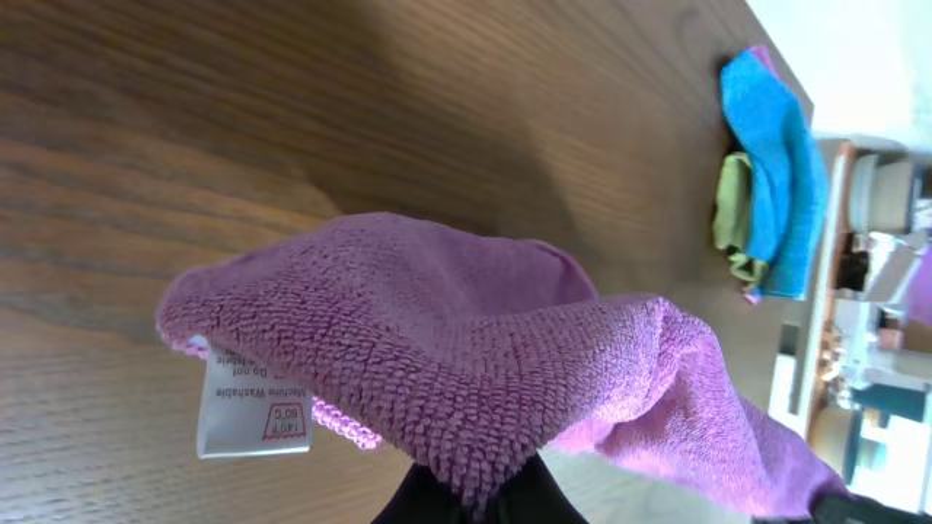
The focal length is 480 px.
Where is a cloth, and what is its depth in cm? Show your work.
Pixel: (765, 117)
Opposite edges: (762, 63), (799, 298)
Apparent span = sqrt((799 - 762)^2 + (298 - 63)^2) = 238 px
True span: about 26.2 cm
Depth = focal length * true span / apparent span = 480 * 26.2 / 238 = 52.8 cm
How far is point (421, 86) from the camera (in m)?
0.230
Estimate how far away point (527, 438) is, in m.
0.075
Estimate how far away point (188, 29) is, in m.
0.160
